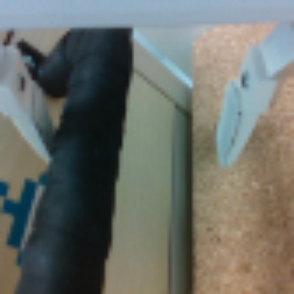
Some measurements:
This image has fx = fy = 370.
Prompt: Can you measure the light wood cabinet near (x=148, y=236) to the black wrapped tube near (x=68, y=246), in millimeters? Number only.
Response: 156

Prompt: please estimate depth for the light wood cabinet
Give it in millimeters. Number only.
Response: 282

